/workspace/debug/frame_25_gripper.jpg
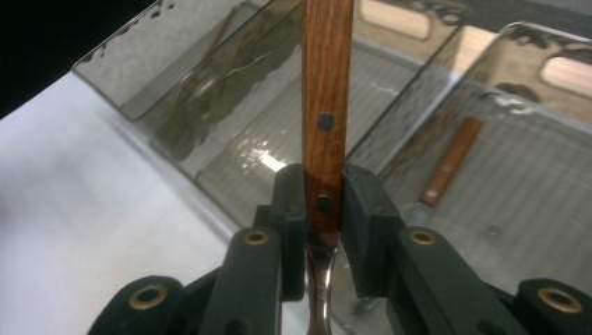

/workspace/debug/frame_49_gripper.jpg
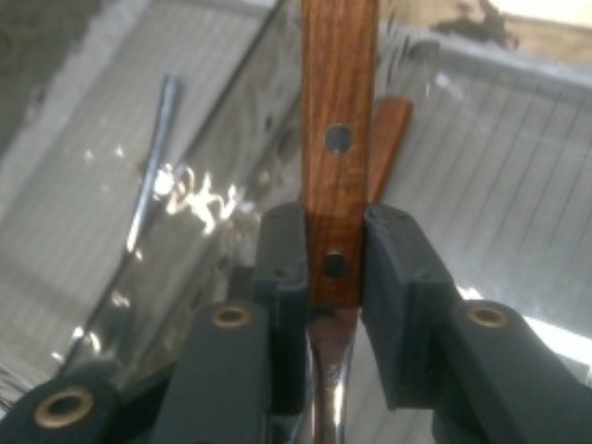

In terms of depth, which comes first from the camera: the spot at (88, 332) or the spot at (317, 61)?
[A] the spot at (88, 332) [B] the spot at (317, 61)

[B]

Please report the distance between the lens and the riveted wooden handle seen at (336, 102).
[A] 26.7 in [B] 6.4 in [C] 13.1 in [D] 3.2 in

[D]

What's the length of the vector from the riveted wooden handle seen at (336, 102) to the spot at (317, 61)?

0.3 in.

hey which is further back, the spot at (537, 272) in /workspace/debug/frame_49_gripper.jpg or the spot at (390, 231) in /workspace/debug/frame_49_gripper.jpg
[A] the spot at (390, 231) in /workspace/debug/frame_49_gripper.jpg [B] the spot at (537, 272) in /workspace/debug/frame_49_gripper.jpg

[B]

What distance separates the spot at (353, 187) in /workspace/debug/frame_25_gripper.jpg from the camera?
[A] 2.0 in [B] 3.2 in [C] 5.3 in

[B]

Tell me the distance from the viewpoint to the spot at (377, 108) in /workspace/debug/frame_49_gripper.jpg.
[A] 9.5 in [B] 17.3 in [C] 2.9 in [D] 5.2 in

[A]

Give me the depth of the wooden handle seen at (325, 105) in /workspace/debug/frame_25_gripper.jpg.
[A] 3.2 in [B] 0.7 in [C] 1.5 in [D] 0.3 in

[A]

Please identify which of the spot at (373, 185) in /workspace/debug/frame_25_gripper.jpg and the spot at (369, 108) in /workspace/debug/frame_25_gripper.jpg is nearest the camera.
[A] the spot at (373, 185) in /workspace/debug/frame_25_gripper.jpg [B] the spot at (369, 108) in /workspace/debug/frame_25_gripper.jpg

[A]

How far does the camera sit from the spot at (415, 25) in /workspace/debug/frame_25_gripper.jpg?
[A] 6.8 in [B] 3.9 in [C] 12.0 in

[C]

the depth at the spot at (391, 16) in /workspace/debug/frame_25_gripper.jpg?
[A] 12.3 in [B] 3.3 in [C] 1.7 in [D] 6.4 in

[A]

